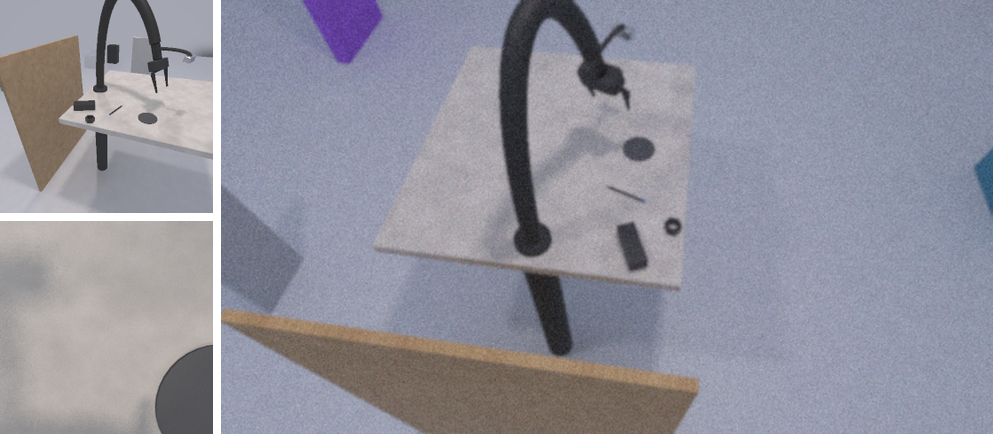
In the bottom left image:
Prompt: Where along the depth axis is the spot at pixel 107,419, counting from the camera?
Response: That's 26.8 centimetres.

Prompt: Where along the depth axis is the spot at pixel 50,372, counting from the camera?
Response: That's 26.0 centimetres.

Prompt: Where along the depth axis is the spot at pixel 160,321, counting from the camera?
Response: That's 26.4 centimetres.

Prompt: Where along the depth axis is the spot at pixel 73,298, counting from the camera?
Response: That's 25.6 centimetres.

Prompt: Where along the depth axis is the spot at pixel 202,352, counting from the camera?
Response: That's 26.5 centimetres.

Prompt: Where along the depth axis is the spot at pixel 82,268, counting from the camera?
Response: That's 25.5 centimetres.

